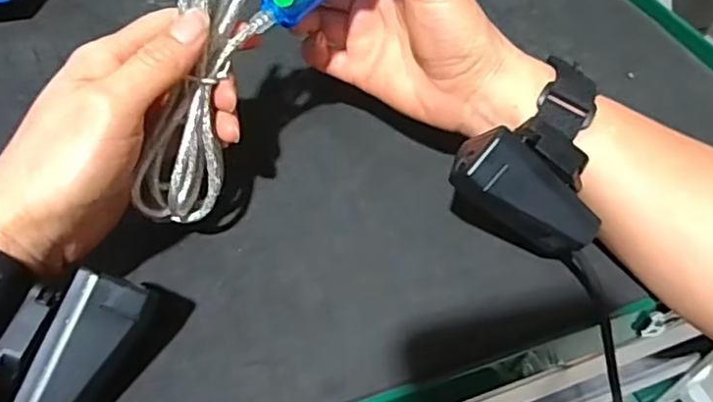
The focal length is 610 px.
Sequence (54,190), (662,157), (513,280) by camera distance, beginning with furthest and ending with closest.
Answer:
1. (513,280)
2. (662,157)
3. (54,190)

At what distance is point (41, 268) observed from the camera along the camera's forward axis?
0.240 meters

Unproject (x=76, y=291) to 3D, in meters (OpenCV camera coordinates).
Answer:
(-0.110, 0.035, 0.237)

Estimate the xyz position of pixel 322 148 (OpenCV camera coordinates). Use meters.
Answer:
(-0.022, -0.033, 0.377)

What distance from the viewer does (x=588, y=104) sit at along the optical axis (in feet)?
0.987

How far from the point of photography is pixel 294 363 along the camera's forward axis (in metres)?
0.284

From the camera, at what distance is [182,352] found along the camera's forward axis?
0.284 m

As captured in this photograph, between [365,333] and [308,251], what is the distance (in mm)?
55

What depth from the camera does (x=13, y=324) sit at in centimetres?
22.9

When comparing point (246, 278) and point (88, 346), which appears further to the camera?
point (246, 278)

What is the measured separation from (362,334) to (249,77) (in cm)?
20.4

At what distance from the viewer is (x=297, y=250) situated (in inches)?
12.67

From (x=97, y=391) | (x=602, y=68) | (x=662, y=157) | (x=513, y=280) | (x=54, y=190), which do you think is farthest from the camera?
(x=602, y=68)

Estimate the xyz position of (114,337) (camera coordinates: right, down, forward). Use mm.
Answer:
(-96, 54, 242)

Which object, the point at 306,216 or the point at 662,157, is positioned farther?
the point at 306,216

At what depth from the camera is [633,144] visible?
0.296 metres

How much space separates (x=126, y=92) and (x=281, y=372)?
0.141 m

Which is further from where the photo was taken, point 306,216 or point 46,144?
point 306,216

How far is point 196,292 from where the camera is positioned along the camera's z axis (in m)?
0.302

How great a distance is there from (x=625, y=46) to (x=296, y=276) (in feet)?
1.054

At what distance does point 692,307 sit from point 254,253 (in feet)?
0.721

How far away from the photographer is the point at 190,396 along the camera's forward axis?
0.272 m

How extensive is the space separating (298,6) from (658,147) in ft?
0.619
